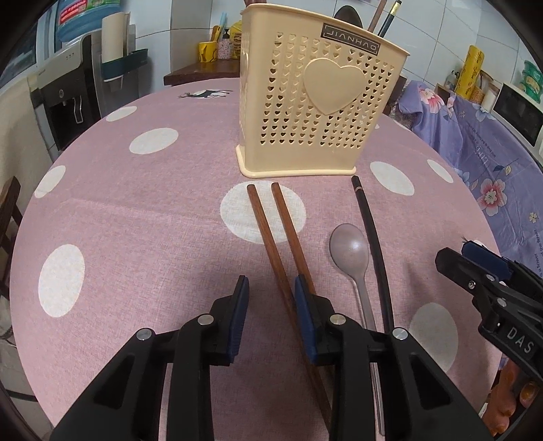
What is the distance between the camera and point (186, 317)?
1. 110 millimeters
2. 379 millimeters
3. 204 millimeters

1

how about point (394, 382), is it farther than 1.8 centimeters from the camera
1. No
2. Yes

2

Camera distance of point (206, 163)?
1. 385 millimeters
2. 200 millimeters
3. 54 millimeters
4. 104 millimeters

2

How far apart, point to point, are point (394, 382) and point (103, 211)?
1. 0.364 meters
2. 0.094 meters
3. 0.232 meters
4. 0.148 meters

3

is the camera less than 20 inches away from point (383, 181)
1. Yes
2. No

1

